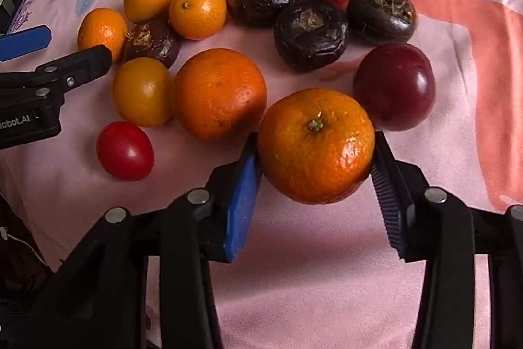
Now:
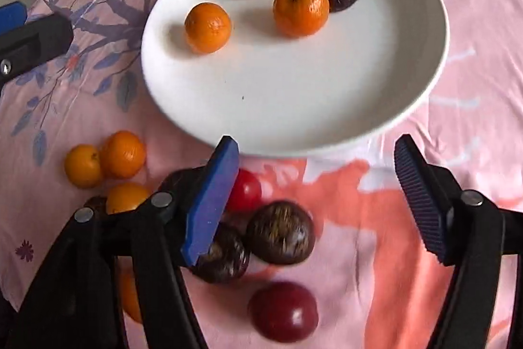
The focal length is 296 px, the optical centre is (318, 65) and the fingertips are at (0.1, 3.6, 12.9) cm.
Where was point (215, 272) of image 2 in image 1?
[314, 44]
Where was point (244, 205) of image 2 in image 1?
out of view
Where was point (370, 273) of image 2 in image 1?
[471, 63]
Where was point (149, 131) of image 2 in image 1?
out of view
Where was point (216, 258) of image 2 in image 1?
[316, 28]
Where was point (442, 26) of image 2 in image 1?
out of view
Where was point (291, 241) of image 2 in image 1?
[399, 6]
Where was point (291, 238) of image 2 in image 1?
[398, 4]
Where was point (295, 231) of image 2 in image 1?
[401, 0]
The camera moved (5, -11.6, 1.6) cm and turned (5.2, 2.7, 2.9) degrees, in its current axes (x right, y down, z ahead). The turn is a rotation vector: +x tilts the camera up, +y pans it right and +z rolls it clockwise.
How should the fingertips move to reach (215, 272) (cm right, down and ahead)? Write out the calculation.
Same point in image 1: (314, 44)
Lens distortion: too large to triangulate
Estimated depth: about 13.1 cm
Right of the camera: about -5.9 cm
Down from the camera: about 11.8 cm
Offset = (right, down, depth) - fingertips = (-5.9, 11.8, 13.1) - (0.1, 3.6, 12.9) = (-6.0, 8.2, 0.2) cm
If I closed now, would that point be between the fingertips? no
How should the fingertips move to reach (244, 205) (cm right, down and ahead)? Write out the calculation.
Same point in image 1: out of view, so can't triangulate
Estimated depth: about 15.8 cm
Right of the camera: about -4.4 cm
Down from the camera: about 8.3 cm
Offset = (right, down, depth) - fingertips = (-4.4, 8.3, 15.8) - (0.1, 3.6, 12.9) = (-4.5, 4.7, 2.9) cm
If I closed now, would that point be between the fingertips? no
